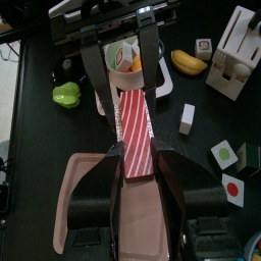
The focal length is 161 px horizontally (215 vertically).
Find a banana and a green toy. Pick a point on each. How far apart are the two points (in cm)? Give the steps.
Banana: at (189, 63), depth ≈ 42.7 cm
Green toy: at (66, 94), depth ≈ 42.8 cm
Gap across the image ≈ 33.4 cm
Depth gap = 42.8 − 42.7 = 0.1 cm
Straight-line distance = √(gap across the image² + depth gap²) = √(33.4² + 0.1²) = 33.4 cm
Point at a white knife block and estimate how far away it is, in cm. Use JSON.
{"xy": [236, 41], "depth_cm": 30.2}
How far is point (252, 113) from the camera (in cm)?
38.2
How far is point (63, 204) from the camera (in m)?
0.346
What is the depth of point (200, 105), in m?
0.407
